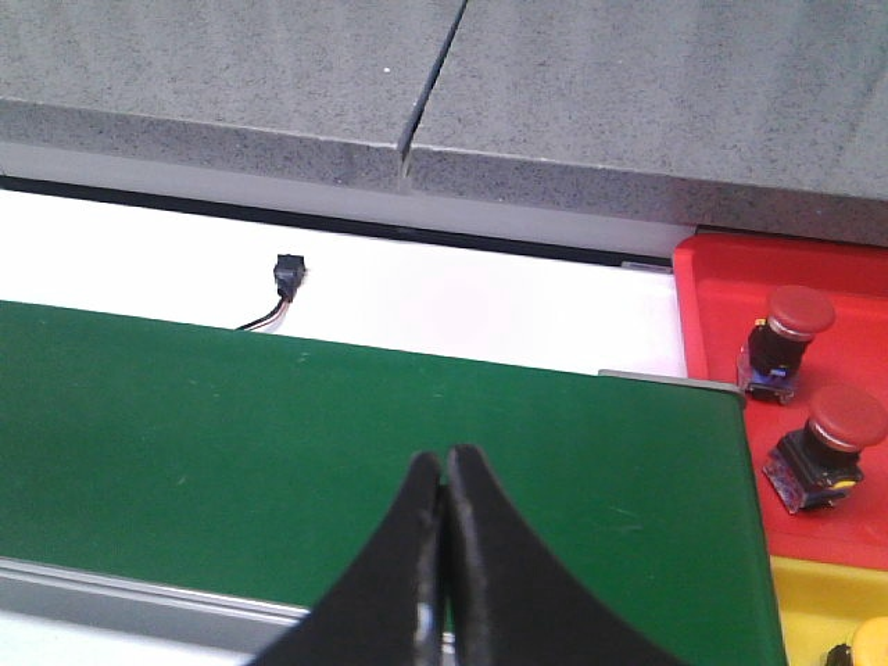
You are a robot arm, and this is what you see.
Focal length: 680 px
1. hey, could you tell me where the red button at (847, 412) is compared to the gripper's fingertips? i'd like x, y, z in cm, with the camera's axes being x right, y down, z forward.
20.6, 1.7, 23.7
